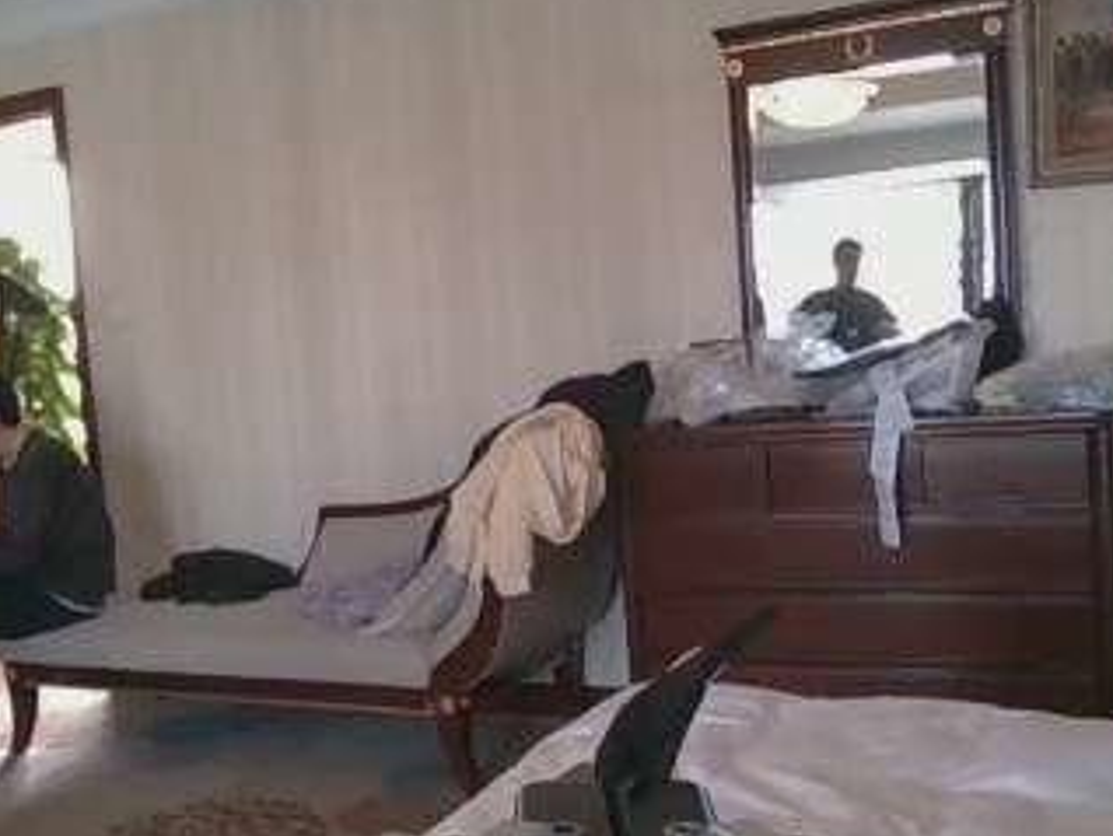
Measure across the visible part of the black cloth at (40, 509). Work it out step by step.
Real size: about 42.4 cm
Edges: (21, 581), (59, 443)
Size in pixels = sqrt((59 - 21)^2 + (581 - 443)^2) = 143 px
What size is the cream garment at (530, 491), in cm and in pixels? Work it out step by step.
Real size: about 47.5 cm
Edges: (469, 574), (587, 417)
Size in pixels = sqrt((587 - 469)^2 + (574 - 417)^2) = 196 px
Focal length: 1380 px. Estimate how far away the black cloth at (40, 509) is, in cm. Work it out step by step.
Distance from the camera = focal length * real size / size in pixels = 1380 * 42.4 / 143 = 409.2 cm
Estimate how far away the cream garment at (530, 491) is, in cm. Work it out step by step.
Distance from the camera = focal length * real size / size in pixels = 1380 * 47.5 / 196 = 334.4 cm
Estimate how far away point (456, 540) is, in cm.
339.0
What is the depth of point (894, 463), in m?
3.107
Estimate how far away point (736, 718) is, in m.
1.736
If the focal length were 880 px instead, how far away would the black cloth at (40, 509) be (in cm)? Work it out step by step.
Distance from the camera = focal length * real size / size in pixels = 880 * 42.4 / 143 = 260.9 cm
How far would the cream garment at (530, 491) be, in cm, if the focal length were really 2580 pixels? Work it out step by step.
Distance from the camera = focal length * real size / size in pixels = 2580 * 47.5 / 196 = 625.3 cm
